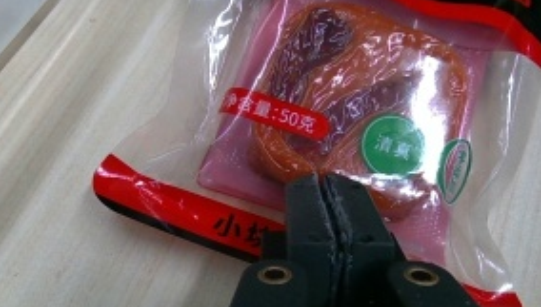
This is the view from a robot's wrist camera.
**What is the Euclidean distance between point (520, 281) and point (265, 290)?
A: 9.6cm B: 5.1cm C: 18.2cm**
A

**Point (157, 88) nearer to the lens than the packet near (340, 105)?
A: Yes B: No**
B

**From where this photo was taken, how far away is point (48, 25)?
A: 8.2cm B: 24.4cm C: 14.2cm**
C

**Point (157, 184) is how far from the camera?
A: 10.5cm B: 4.9cm**
A

**i need the depth for point (520, 281)
A: 6.6cm B: 11.8cm C: 2.0cm D: 3.7cm**
B

